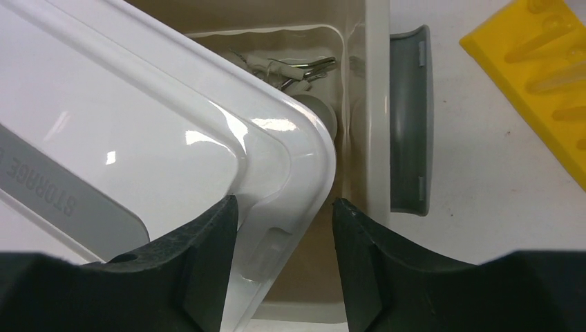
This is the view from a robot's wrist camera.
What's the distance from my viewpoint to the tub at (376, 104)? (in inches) It's roughly 5.9 in from the lens.
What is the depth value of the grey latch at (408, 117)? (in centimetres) It's 16.2 cm away.
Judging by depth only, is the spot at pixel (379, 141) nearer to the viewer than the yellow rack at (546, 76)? Yes
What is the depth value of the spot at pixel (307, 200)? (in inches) It's 6.1 in away.
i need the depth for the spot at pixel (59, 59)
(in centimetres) The camera is 16.8 cm from the spot at pixel (59, 59).
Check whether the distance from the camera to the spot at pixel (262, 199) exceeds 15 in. No
